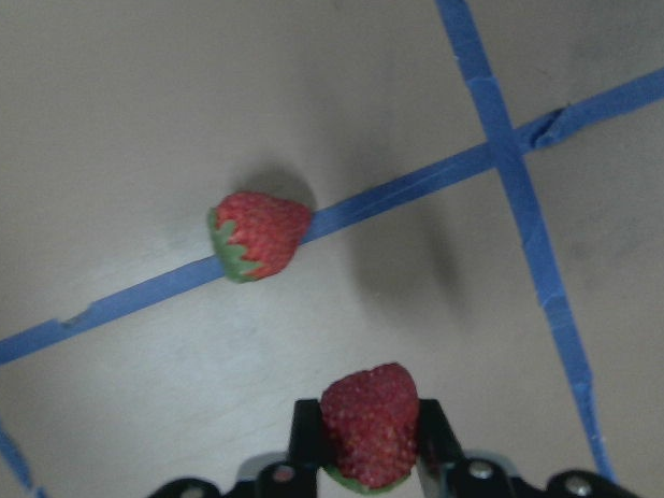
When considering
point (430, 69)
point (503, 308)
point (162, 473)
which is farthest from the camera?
point (162, 473)

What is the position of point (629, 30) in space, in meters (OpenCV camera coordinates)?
(0.103, -0.076, 0.173)

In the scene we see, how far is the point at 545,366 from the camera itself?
0.204 m

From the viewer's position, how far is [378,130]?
18.3 centimetres

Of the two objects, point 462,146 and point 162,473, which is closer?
point 462,146

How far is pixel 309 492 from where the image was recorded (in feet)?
0.356

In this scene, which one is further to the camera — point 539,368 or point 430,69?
point 539,368

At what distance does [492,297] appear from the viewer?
0.198 metres

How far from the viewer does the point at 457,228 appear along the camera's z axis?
19.1 centimetres

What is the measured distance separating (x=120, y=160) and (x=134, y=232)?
28 millimetres

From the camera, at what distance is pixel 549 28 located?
0.568 ft

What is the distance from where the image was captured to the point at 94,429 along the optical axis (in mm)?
217

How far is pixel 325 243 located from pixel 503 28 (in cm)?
9.9

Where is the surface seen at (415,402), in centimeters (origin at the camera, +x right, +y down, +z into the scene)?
(2.4, 4.5, 14.4)

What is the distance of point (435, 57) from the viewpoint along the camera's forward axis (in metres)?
0.177

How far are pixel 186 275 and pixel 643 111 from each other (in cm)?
18.1

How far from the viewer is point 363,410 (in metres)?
0.138

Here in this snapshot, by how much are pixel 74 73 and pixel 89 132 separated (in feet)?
0.070

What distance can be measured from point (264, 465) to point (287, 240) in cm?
11.0

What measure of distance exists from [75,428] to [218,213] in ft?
0.418

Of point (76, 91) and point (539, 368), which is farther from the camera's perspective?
point (539, 368)

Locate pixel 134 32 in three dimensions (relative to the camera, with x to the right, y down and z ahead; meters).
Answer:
(-0.070, -0.077, 0.177)

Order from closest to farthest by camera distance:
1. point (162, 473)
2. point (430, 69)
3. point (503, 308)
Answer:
point (430, 69)
point (503, 308)
point (162, 473)
